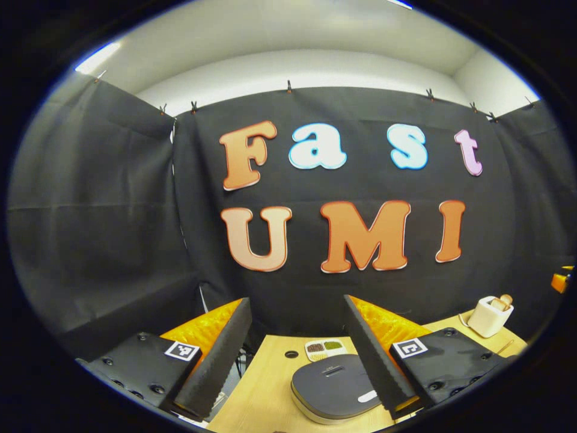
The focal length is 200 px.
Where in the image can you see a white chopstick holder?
(490, 316)

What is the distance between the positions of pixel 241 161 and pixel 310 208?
14.60 inches

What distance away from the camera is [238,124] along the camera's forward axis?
77.2cm

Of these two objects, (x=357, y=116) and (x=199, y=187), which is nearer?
(x=357, y=116)

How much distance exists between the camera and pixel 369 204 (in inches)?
26.80

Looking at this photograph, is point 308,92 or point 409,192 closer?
point 409,192

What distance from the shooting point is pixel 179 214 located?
0.842 m

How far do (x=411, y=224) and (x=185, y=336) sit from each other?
790 mm

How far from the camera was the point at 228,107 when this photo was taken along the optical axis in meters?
0.778

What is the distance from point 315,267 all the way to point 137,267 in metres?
0.706

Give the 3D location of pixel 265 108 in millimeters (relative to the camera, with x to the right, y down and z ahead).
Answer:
(-105, -562, 749)

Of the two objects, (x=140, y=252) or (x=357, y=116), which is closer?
(x=140, y=252)

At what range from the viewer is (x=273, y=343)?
0.707m

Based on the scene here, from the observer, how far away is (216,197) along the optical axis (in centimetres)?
80.8

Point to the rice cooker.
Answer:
[333, 390]

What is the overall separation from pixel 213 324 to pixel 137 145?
0.867 metres

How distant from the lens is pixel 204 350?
0.071m

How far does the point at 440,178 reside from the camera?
0.613 m

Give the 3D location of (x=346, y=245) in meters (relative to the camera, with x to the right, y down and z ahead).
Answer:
(0.224, 0.128, 0.710)
